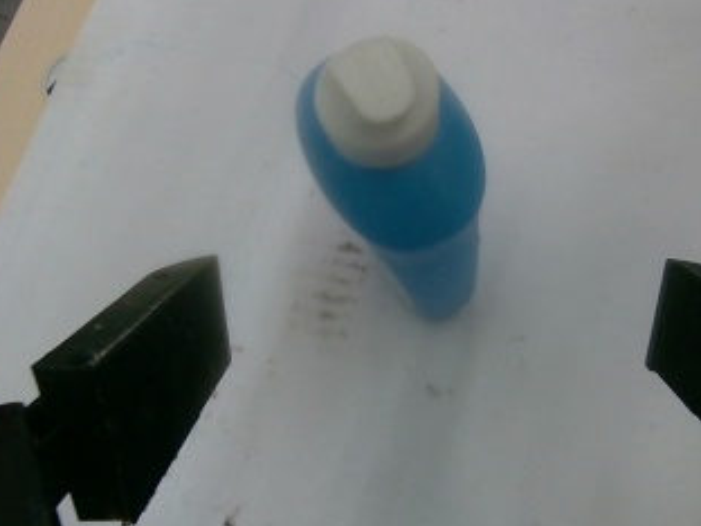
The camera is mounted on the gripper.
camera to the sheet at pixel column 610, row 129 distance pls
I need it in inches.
11.8 inches

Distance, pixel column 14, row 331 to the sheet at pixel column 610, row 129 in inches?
16.6 inches

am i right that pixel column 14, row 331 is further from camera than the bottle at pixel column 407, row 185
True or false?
true

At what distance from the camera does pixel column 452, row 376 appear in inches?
11.3 inches

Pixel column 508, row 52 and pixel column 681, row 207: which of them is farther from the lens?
pixel column 508, row 52

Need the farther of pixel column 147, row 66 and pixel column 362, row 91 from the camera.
pixel column 147, row 66

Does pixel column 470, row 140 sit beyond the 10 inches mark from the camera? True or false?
false

